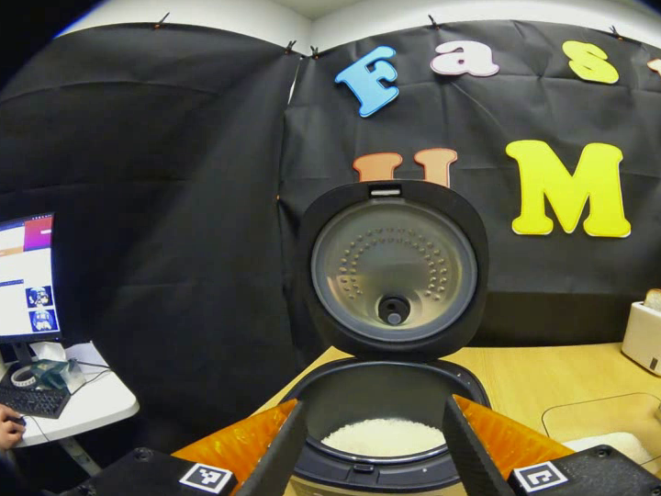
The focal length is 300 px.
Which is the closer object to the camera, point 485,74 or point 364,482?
point 364,482

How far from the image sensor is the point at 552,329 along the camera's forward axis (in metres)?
0.58

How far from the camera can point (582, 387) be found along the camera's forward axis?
1.126ft

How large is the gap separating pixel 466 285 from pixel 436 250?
0.187 ft

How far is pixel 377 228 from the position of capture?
0.31 metres

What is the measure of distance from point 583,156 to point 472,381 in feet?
2.32

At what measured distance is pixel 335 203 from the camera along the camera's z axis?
0.30m

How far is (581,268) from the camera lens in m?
0.53

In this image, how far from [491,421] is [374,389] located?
266 millimetres

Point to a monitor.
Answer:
(5,275)

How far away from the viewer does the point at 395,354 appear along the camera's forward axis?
1.096 ft

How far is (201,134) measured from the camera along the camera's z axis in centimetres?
84.1

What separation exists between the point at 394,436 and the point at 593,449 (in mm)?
313

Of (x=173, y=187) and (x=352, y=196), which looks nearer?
(x=352, y=196)

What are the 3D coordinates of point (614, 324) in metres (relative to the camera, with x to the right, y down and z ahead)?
(0.749, 0.208, 0.472)

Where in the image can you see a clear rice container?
(602, 417)

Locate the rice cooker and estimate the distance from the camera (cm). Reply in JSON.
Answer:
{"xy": [383, 490], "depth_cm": 12.4}

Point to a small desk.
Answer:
[99,398]

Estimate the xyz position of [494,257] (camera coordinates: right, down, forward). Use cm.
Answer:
(41.8, 1.9, 66.5)

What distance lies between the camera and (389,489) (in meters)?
0.12

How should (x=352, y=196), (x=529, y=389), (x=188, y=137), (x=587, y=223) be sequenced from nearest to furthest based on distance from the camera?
(x=352, y=196) → (x=529, y=389) → (x=587, y=223) → (x=188, y=137)
